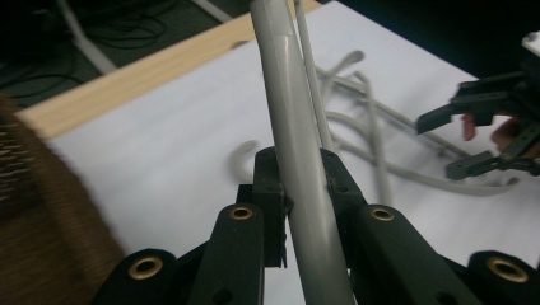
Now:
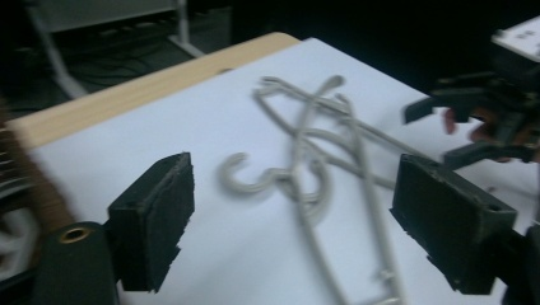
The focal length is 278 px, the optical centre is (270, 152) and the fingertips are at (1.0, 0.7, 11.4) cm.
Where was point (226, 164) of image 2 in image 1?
[237, 153]
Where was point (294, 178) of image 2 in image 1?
[304, 168]
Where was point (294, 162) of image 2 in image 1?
[305, 150]
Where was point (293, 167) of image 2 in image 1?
[304, 155]
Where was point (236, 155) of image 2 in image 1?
[247, 143]
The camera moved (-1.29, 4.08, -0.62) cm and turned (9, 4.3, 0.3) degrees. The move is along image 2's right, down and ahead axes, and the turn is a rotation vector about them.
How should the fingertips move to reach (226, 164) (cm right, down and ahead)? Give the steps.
In image 1: (237, 153)
Lens distortion: small
Without the rotation = (237, 153) rotated by (-9, -4.3, -0.3) degrees = (215, 198)
Shift in y = 198 - 164 = 34 px
Pixels from centre = 198 - 152 = 46 px
Depth = (focal length * move down - pixels from centre * move ahead) / shift = (278 * 4.08 - 46 * (-0.62)) / 34 = (1134.24 - (-28.52)) / 34 = 1162.76 / 34 = 34.2 cm
Right of the camera = (x - centre x) * depth / focal length = (226 - 270) * 34.2 / 278 = -5.4 cm
Down from the camera = (y - centre y) * depth / focal length = (164 - 152) * 34.2 / 278 = 1.5 cm
From the fingertips = (right, down, depth) - fingertips = (-5.4, 1.5, 34.2) - (1.0, 0.7, 11.4) = (-6.4, 0.8, 22.8) cm
If I closed now, would that point be between the fingertips? no
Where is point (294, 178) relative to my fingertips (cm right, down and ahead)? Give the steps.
In image 1: (304, 168)
Lens distortion: small
Without the rotation = (304, 168) rotated by (-9, -4.3, -0.3) degrees = (284, 212)
Shift in y = 212 - 178 = 34 px
Pixels from centre = 212 - 152 = 60 px
Depth = (focal length * move down - pixels from centre * move ahead) / shift = (278 * 4.08 - 60 * (-0.62)) / 34 = (1134.24 - (-37.2)) / 34 = 1171.44 / 34 = 34.5 cm
Right of the camera = (x - centre x) * depth / focal length = (294 - 270) * 34.5 / 278 = 3.0 cm
Down from the camera = (y - centre y) * depth / focal length = (178 - 152) * 34.5 / 278 = 3.2 cm
From the fingertips = (right, down, depth) - fingertips = (3.0, 3.2, 34.5) - (1.0, 0.7, 11.4) = (2.0, 2.5, 23.1) cm
If I closed now, would that point be between the fingertips? no
